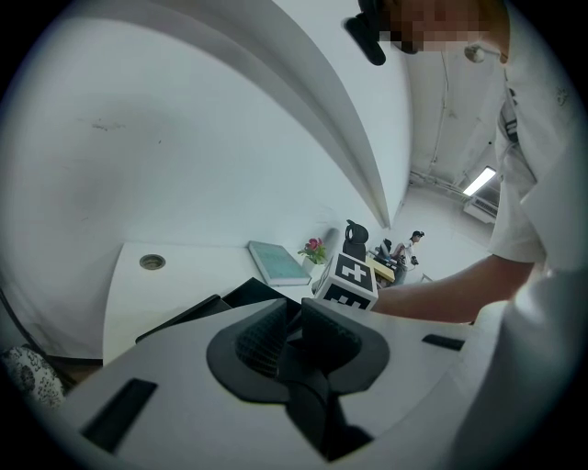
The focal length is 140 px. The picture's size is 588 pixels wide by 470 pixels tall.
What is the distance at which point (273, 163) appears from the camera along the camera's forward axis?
1.631 feet

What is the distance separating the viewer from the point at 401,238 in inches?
140.80

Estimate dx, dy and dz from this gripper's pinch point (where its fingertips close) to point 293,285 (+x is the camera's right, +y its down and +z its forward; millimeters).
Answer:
(-11, 123, 342)

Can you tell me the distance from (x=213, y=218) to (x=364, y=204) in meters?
1.469

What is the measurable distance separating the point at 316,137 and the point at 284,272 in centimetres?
61.3

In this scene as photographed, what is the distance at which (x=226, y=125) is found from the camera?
0.327 m

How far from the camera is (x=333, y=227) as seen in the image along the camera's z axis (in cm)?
109.9

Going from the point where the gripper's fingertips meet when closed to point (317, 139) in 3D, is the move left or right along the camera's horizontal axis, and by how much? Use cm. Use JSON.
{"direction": "right", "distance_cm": 10.2}

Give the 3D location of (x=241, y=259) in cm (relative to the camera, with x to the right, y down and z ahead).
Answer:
(-19.1, 9.5, 47.6)

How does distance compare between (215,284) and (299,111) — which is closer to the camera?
(215,284)

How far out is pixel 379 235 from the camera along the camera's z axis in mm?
3341

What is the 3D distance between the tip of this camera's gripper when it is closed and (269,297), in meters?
0.233

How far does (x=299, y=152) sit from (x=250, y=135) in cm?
23.4

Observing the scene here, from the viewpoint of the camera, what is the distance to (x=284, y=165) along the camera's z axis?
1.753 feet

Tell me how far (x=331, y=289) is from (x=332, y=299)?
0.013 meters

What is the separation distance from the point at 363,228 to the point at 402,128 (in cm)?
137.4

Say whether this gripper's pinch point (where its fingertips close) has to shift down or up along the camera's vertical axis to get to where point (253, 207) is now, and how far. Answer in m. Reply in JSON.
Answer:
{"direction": "up", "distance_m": 0.151}

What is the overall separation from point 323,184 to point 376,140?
0.443m

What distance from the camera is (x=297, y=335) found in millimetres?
196

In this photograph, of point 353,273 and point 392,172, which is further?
point 392,172

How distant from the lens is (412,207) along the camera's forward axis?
3441 mm

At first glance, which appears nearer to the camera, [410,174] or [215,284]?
[215,284]

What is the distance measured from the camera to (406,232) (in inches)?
137.72

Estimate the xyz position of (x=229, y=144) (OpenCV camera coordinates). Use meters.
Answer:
(-0.200, -0.273, 0.362)

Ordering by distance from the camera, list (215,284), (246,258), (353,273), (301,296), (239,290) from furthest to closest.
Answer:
(246,258)
(301,296)
(215,284)
(239,290)
(353,273)

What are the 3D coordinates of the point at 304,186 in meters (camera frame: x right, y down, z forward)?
(0.051, -0.231, 0.671)

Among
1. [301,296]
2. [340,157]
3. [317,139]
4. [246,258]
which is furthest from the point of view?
[340,157]
